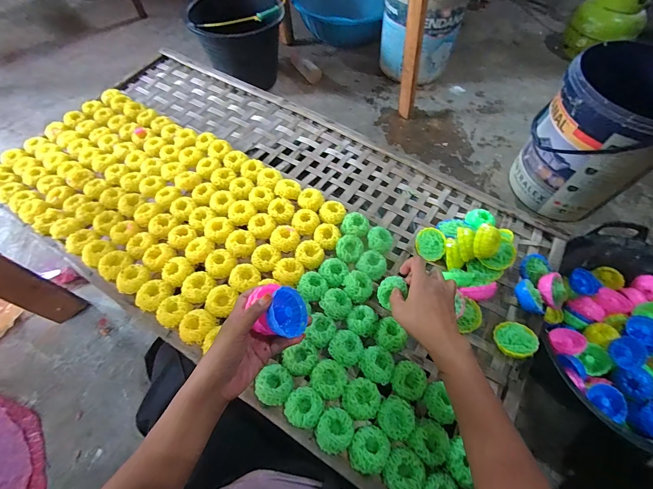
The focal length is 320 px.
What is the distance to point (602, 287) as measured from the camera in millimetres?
684

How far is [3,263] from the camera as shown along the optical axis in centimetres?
59.4

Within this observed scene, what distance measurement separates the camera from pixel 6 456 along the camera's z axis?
646 mm

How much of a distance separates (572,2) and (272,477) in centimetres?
227.4

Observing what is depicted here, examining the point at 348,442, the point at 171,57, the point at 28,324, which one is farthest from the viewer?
the point at 171,57

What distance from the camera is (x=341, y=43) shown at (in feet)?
4.284

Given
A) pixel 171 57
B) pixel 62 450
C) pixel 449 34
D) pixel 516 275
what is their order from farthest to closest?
pixel 449 34, pixel 171 57, pixel 62 450, pixel 516 275

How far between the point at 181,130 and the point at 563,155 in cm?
93.1

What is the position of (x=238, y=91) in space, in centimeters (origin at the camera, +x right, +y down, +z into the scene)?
(-23.6, -41.4, 85.1)

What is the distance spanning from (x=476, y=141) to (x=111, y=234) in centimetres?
108.7

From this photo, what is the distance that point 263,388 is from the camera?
1.498ft

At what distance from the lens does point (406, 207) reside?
0.670 m

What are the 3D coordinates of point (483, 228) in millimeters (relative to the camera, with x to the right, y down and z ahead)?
(261, -27, 518)

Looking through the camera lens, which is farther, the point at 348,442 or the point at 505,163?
the point at 505,163

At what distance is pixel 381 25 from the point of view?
3.967 ft

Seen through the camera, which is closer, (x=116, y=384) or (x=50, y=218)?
(x=50, y=218)

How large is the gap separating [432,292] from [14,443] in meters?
0.838

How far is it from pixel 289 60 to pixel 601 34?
1.262 metres

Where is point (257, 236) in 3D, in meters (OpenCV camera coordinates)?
(-0.128, -0.018, 0.608)

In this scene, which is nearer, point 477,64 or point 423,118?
point 423,118

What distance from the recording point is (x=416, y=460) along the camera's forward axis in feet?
1.370

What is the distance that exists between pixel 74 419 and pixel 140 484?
1.635 feet

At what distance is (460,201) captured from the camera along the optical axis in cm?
68.4
